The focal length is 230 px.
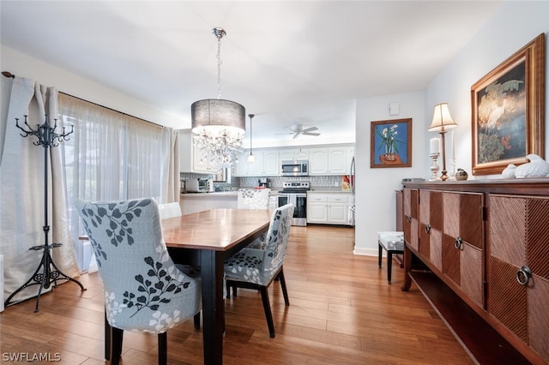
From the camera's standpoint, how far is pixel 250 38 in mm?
1945

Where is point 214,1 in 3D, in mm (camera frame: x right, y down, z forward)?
(-411, -1252, 1564)

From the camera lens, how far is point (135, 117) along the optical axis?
3.37 metres

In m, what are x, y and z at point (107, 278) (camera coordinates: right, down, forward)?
(-0.84, 0.48, 1.15)

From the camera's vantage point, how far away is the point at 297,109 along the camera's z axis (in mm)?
3814

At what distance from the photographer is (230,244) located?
124 cm

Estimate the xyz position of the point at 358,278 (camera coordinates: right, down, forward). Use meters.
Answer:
(0.97, 1.09, 2.60)

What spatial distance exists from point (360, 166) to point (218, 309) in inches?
115

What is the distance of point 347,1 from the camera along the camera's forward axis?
5.13ft

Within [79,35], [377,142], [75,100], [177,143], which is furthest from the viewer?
[177,143]

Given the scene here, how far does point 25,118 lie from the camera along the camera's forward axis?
2.11 metres

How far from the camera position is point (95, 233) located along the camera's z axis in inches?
43.4

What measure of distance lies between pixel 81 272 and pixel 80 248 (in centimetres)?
28

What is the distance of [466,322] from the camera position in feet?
4.80

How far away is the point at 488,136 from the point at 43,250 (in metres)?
4.16

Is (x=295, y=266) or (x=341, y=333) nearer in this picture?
(x=341, y=333)

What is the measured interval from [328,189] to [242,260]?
5.15 meters

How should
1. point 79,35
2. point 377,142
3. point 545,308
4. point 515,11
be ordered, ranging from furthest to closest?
1. point 377,142
2. point 79,35
3. point 515,11
4. point 545,308

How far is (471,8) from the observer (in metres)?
1.64

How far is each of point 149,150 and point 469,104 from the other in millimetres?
4121

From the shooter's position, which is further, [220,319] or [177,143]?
[177,143]

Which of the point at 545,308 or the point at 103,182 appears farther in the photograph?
the point at 103,182

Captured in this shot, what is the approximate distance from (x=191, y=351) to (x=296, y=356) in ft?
2.22
